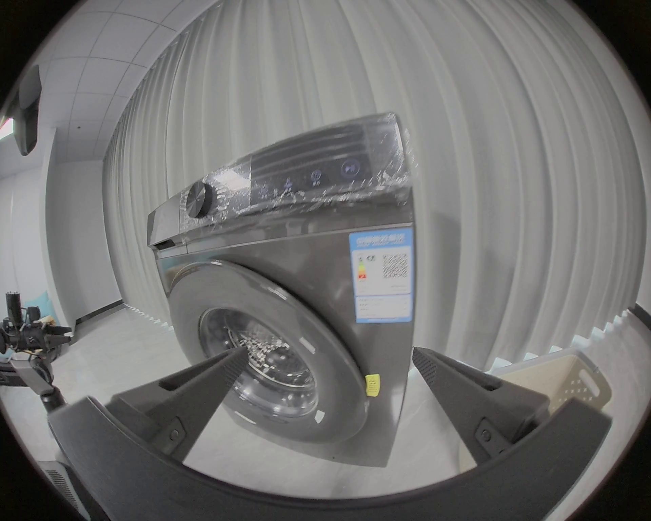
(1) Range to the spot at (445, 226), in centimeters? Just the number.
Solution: 51.7
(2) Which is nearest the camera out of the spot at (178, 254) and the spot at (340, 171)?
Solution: spot at (340, 171)
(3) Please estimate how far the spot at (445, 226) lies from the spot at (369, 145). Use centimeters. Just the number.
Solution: 50.7
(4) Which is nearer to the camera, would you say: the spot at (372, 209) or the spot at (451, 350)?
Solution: spot at (372, 209)
